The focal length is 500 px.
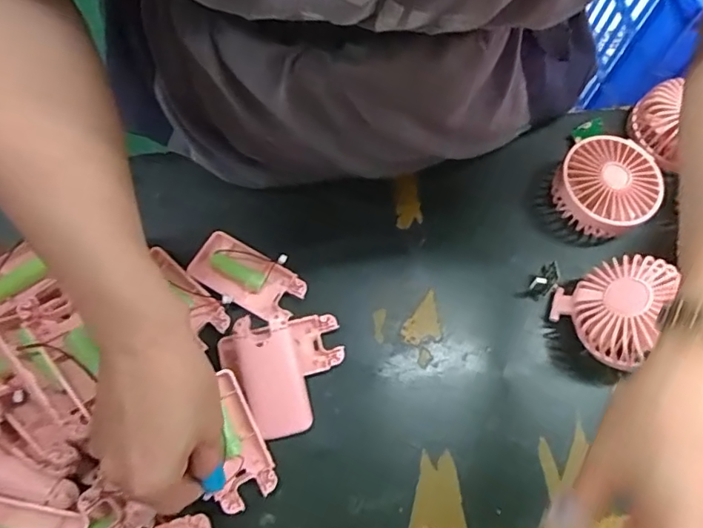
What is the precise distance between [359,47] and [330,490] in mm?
309

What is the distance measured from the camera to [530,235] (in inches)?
18.07

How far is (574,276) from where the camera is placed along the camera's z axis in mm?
445

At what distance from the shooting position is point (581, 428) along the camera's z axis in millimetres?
397

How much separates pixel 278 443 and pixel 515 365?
205mm

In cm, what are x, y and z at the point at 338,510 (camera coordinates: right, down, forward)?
(-0.9, 18.4, 37.7)

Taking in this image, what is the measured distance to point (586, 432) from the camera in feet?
1.295

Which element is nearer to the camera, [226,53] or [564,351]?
[226,53]

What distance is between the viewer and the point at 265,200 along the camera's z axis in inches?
17.94

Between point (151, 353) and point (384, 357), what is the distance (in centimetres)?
19.6

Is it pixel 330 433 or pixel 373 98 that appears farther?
pixel 330 433

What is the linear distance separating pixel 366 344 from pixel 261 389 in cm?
9.2

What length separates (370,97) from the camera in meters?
0.288

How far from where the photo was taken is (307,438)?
394mm

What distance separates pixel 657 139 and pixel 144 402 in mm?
476

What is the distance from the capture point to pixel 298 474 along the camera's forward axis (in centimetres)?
38.5

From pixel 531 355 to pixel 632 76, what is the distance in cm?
32.6

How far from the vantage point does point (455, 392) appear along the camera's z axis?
1.340ft

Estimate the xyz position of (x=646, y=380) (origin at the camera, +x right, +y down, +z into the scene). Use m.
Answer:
(0.132, 0.052, 0.220)

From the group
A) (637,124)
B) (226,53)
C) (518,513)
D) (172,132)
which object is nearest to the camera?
(226,53)

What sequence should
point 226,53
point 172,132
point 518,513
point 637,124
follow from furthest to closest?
point 637,124 > point 172,132 > point 518,513 > point 226,53

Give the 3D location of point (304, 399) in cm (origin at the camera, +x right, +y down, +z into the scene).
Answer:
(-3.6, 10.5, 39.2)
